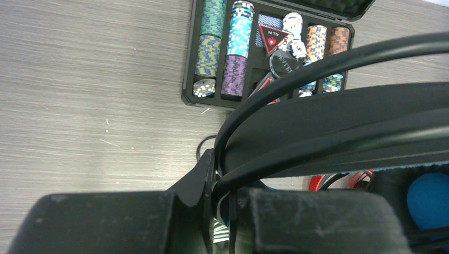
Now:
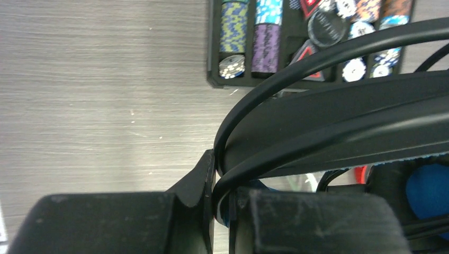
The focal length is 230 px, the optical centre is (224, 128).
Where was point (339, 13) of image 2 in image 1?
[294, 54]
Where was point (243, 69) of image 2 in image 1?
[213, 90]
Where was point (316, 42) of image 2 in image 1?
[275, 74]
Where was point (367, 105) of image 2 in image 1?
on the gripper
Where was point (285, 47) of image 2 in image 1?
[250, 76]
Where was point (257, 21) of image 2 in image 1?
[228, 53]
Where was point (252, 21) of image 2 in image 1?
[224, 52]
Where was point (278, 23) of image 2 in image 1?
[245, 55]
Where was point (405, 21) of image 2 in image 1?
hidden
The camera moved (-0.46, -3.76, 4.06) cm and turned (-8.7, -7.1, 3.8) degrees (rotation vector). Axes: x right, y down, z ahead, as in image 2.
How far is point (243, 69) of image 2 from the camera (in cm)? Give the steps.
Same point in image 1: (213, 90)
Lens distortion: small
Without the rotation = (213, 90) rotated by (8.7, 7.1, -3.8) degrees = (238, 53)
Disparity in y = 53 - 69 = -16 px
Pixels from centre = 53 - 128 = -75 px
Depth = (focal length * move down - pixels from centre * move ahead) / disparity = (230 * (-3.76) - (-75) * 4.06) / (-16) = (-864.8 - (-304.5)) / (-16) = -560.3 / (-16) = 35.0 cm
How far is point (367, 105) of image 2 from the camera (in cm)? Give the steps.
Same point in image 1: it moves with the camera, so can't triangulate
Depth by eye ~ 7.6 cm
